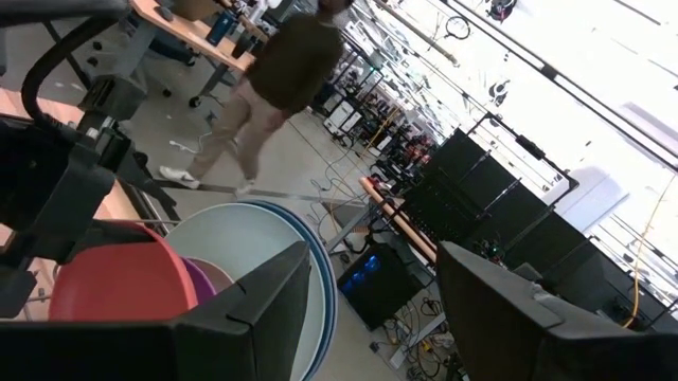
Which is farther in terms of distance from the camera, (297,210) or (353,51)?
(353,51)

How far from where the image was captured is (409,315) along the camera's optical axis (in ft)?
8.802

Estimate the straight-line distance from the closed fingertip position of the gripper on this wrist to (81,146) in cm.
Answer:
18.5

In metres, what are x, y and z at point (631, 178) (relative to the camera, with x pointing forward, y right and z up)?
(2.550, 2.198, 0.110)

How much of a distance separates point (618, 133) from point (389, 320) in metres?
2.301

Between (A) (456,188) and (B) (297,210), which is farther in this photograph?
(B) (297,210)

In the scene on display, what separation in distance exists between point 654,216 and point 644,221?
6.5 cm

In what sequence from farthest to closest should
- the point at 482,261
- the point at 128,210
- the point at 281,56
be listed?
the point at 281,56, the point at 128,210, the point at 482,261

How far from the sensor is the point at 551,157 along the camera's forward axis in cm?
271.8

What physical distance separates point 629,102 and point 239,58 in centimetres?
305.7

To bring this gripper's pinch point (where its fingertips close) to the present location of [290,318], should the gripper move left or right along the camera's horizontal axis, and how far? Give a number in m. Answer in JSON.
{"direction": "left", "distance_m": 0.022}

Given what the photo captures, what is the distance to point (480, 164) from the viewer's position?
2580mm

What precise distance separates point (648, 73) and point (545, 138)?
0.848 metres

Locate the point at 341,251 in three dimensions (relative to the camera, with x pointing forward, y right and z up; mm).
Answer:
(3180, 9, -543)

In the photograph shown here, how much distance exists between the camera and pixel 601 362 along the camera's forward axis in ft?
0.151

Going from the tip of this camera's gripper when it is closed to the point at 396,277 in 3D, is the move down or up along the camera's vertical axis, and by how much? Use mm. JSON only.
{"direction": "down", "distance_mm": 599}

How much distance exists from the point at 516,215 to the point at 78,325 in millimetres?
2794

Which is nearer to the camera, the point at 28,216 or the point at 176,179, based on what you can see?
the point at 28,216

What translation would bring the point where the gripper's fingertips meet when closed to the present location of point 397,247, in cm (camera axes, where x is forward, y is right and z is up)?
(252.3, 42.9, -39.9)

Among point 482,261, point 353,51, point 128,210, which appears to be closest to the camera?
point 482,261

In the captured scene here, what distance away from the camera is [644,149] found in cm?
253.7

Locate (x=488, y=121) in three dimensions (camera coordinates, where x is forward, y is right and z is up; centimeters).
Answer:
(290.7, 126.6, 61.3)

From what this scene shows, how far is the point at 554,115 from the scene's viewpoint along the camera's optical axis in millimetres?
2842

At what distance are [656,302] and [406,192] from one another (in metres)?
1.710

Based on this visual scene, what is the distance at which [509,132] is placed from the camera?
283.9 centimetres

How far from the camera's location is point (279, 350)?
0.235 feet

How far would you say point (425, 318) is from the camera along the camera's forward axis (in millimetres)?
2669
